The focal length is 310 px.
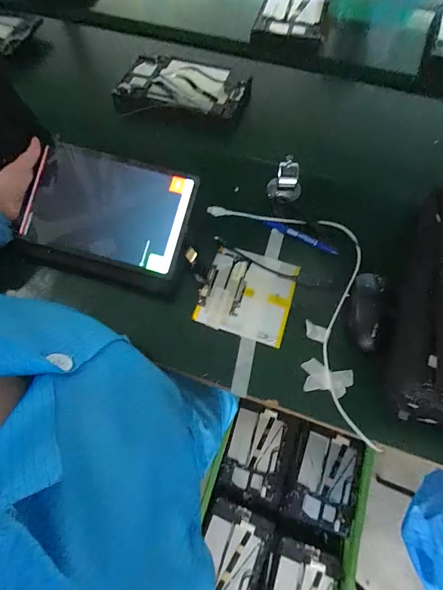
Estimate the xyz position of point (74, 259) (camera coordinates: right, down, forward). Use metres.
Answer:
(-0.212, -0.051, 0.442)

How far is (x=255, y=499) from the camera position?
0.793 metres

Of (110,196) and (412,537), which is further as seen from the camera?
(412,537)

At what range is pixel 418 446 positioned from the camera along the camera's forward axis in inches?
14.17

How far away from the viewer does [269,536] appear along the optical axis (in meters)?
0.764

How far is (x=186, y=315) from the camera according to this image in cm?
42.7

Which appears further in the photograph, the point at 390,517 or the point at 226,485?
the point at 390,517

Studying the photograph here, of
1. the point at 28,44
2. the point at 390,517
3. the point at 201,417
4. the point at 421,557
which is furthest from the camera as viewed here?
the point at 390,517

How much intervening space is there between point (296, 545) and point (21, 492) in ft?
2.779

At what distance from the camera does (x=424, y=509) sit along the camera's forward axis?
611mm

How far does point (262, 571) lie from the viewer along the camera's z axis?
28.85 inches

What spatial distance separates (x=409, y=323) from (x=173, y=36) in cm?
79.5

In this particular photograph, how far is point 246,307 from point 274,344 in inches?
2.53

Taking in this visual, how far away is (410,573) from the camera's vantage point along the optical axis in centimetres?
86.0

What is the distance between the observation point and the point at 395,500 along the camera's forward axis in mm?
957

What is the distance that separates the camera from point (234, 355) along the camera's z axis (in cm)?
40.5

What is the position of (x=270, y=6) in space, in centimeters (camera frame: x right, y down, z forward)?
(11.8, -69.0, 73.2)

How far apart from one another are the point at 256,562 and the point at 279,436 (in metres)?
0.287

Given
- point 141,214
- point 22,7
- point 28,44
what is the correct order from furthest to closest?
point 22,7, point 28,44, point 141,214

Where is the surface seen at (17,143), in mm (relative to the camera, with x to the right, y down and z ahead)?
(-314, -234, 473)

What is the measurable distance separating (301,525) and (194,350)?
0.656 meters

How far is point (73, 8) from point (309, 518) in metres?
1.470

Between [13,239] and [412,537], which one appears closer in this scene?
[13,239]
